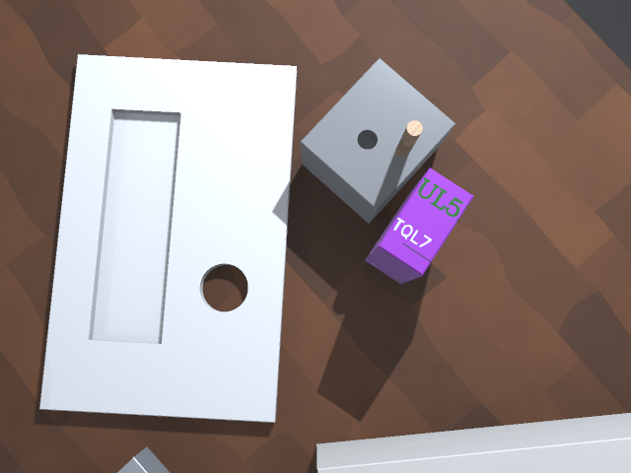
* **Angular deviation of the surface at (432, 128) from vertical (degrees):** 90
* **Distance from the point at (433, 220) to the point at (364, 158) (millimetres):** 54
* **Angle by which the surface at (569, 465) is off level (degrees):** 0
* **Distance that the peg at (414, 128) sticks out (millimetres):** 40
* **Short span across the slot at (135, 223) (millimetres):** 41
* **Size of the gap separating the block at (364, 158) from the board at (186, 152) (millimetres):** 6
